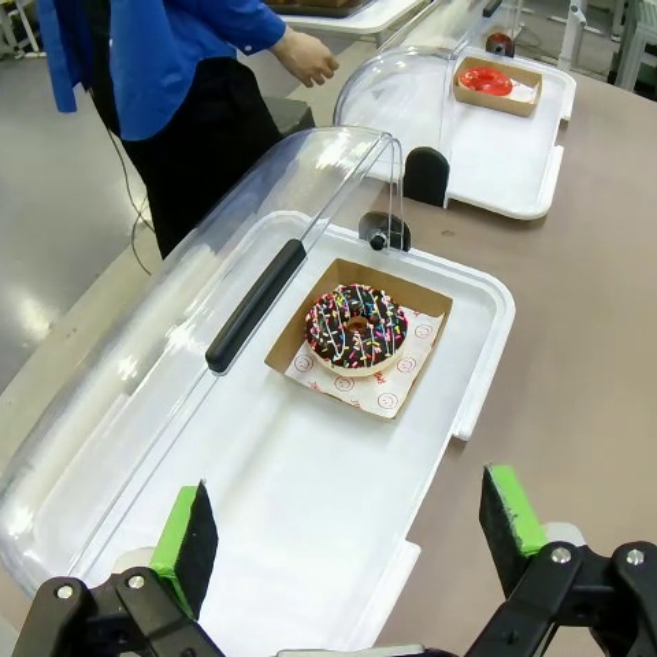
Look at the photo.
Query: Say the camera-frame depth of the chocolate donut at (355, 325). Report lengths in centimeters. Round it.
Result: Approximately 45 centimeters
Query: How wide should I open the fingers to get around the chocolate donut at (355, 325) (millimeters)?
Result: Approximately 88 millimeters
